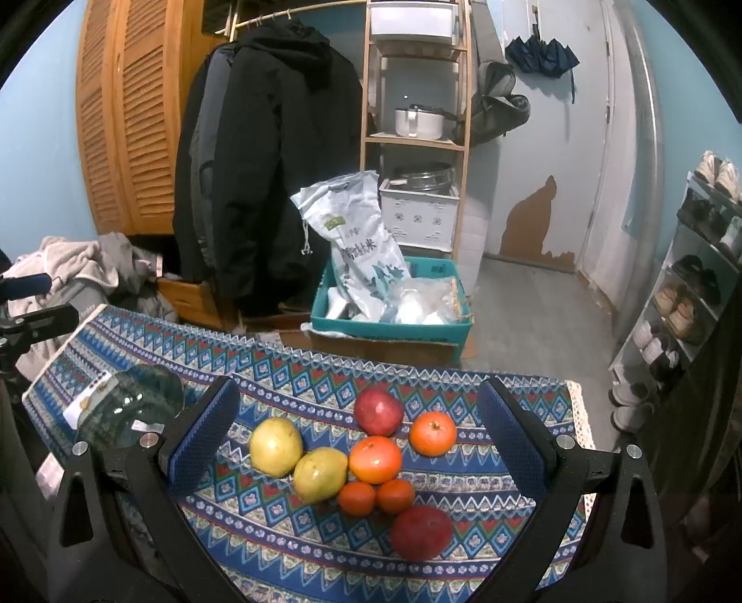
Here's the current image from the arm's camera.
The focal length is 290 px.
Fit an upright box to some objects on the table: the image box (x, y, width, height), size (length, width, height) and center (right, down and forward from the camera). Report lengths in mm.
- yellow pear: [293, 447, 55, 57]; [76, 53, 55]; [-56, 213, 294] mm
- orange fruit: [349, 436, 53, 48]; [58, 57, 51]; [7, 204, 317] mm
- yellow pear: [249, 417, 54, 61]; [71, 59, 60]; [-116, 192, 313] mm
- orange fruit: [409, 411, 48, 46]; [60, 49, 53]; [82, 184, 350] mm

